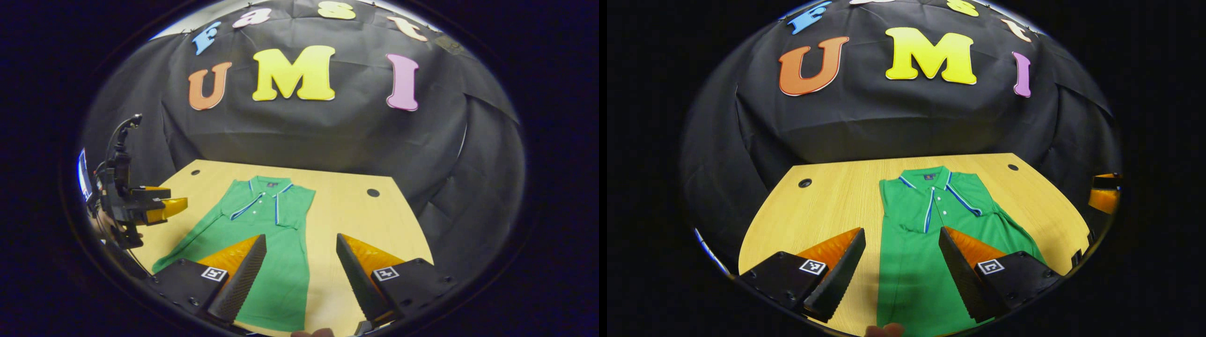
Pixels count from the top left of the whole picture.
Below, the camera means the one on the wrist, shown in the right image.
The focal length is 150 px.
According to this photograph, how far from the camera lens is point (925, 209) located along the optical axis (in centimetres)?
33.2

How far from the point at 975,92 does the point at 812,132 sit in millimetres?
636

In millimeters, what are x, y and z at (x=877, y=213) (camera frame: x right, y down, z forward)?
(-66, 108, 328)

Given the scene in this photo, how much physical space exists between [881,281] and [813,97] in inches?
24.27

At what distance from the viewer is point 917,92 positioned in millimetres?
444

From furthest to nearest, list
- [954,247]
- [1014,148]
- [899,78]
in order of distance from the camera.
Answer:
[1014,148] > [899,78] > [954,247]

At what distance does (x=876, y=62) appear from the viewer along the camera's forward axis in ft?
1.207

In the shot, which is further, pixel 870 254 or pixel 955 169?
pixel 955 169

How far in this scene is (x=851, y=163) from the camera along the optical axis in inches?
21.34

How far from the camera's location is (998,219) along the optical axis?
286mm

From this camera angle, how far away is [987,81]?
42.7 centimetres

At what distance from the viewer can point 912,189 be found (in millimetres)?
399

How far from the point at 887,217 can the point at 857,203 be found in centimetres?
9.7

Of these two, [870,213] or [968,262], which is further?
[870,213]

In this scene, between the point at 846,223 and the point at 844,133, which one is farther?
the point at 844,133

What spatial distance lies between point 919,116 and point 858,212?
0.406 metres

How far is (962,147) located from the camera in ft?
1.985

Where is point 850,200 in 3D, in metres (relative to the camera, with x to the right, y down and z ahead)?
(-0.144, 0.085, 0.364)

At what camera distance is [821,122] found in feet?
1.478

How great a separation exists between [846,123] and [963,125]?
442mm

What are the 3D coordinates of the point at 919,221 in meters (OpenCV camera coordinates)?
(0.029, 0.118, 0.300)

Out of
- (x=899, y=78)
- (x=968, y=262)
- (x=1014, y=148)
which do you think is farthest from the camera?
(x=1014, y=148)

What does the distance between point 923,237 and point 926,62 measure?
58.7 centimetres
